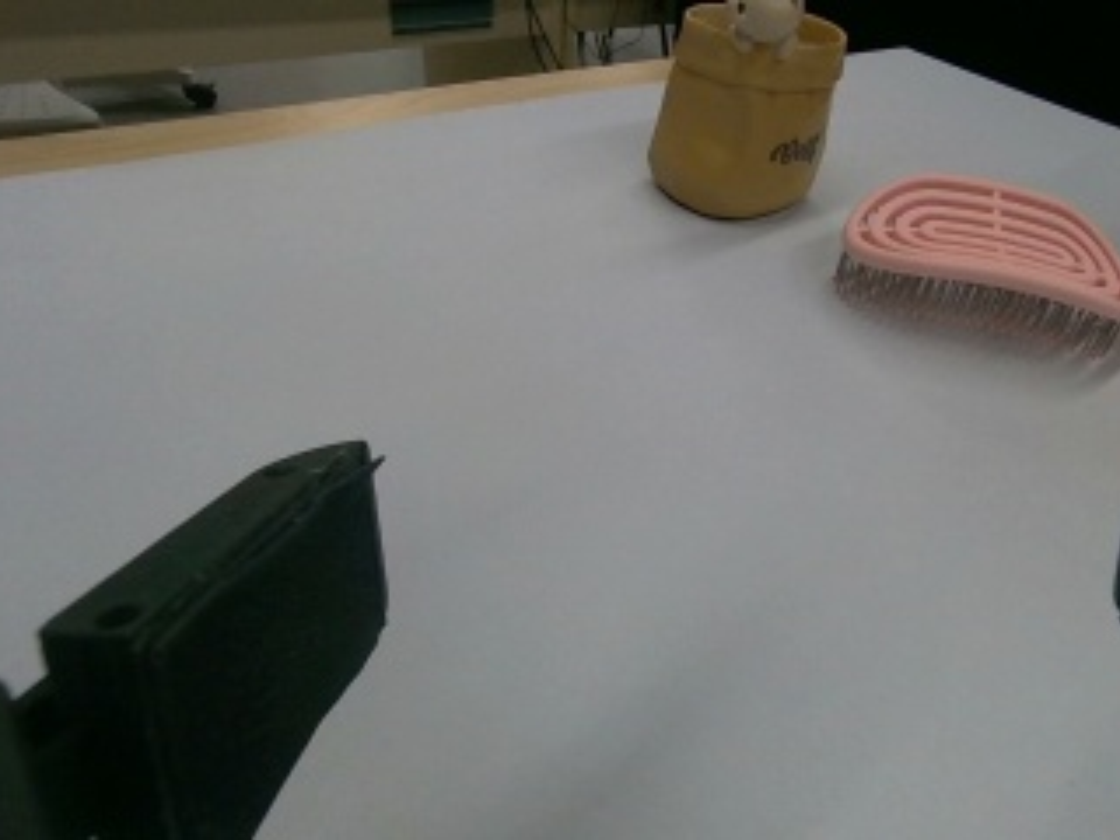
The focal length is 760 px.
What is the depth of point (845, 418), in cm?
25.3
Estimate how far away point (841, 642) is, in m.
0.185
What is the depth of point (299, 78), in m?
1.989
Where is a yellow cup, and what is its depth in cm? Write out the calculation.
Pixel: (743, 110)
Endpoints: (665, 87), (825, 127)
Size in pixels = sqrt((825 - 665)^2 + (127 - 87)^2) = 165 px
Real size: about 7.5 cm
Distance = focal length * real size / size in pixels = 760 * 7.5 / 165 = 34.5 cm
